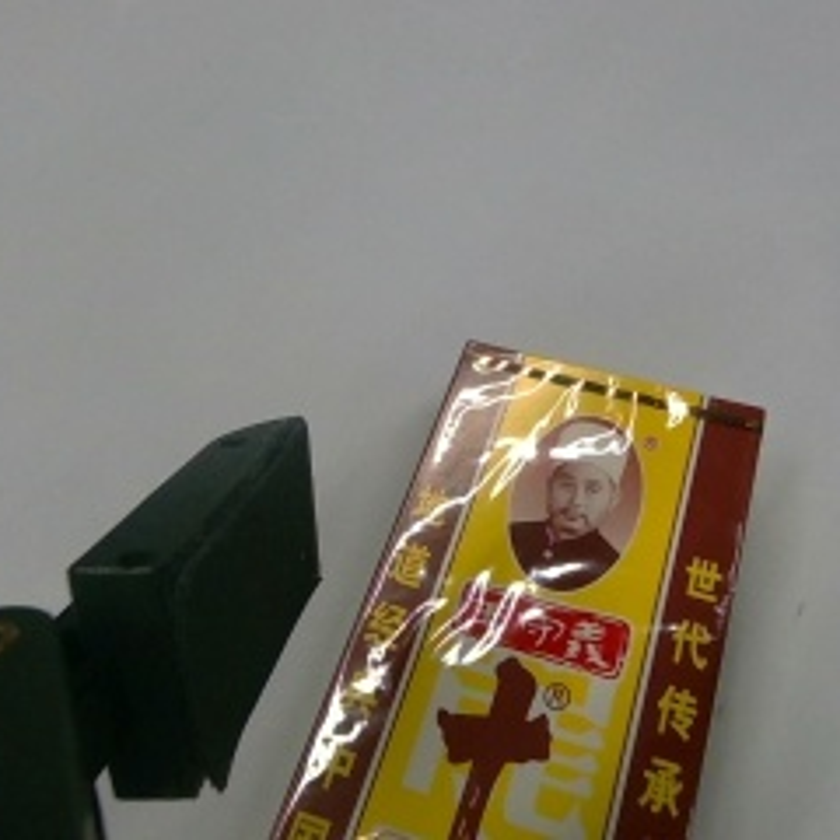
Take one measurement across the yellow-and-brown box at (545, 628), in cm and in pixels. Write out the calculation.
True span ~ 5.7 cm
Opposite edges: (374, 590), (719, 667)
Apparent span = sqrt((719 - 374)**2 + (667 - 590)**2) = 353 px
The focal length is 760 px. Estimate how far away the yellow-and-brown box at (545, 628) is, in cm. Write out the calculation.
Distance = focal length * true span / apparent span = 760 * 5.7 / 353 = 12.3 cm
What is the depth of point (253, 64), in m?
0.227
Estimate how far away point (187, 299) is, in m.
0.187
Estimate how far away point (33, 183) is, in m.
0.207
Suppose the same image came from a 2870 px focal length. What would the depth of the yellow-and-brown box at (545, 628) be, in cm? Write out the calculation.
Distance = focal length * true span / apparent span = 2870 * 5.7 / 353 = 46.3 cm
